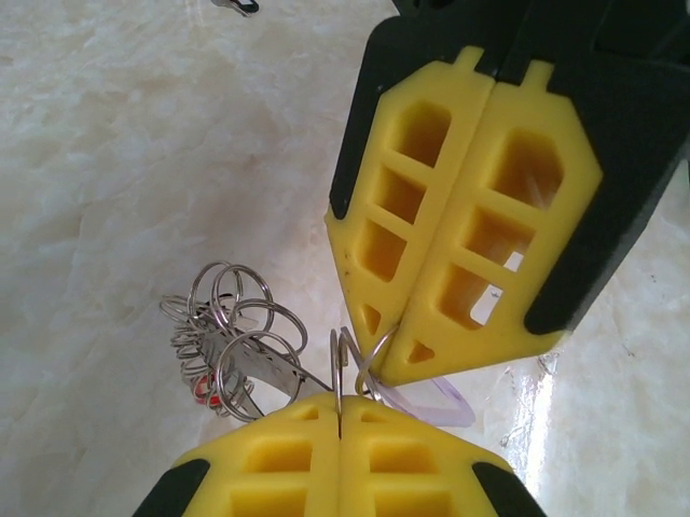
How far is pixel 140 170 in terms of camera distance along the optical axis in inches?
13.20

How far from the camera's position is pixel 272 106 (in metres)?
0.383

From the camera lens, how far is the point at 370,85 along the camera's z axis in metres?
0.078

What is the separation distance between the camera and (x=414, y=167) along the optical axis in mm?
75

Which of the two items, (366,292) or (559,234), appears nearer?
(559,234)

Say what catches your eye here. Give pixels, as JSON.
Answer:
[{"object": "keyring", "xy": [232, 345]}]

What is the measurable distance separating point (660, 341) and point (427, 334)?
0.303m

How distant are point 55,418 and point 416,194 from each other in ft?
0.856

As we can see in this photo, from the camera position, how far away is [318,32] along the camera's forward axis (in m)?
0.442

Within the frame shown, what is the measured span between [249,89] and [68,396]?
0.949ft

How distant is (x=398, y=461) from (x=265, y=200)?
0.278 metres

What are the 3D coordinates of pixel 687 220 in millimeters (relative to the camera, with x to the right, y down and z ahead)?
(293, -35, 351)

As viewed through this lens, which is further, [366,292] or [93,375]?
[93,375]

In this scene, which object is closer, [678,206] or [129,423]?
[129,423]

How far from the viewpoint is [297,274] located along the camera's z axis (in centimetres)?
30.0

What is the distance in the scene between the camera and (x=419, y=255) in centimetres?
7.7

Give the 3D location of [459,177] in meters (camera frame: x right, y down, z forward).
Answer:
(0.020, -0.014, 0.070)

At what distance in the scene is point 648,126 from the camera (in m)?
0.052
